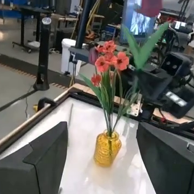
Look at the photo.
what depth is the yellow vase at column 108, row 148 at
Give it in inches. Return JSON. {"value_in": 19.0}
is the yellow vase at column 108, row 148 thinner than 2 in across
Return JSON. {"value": false}
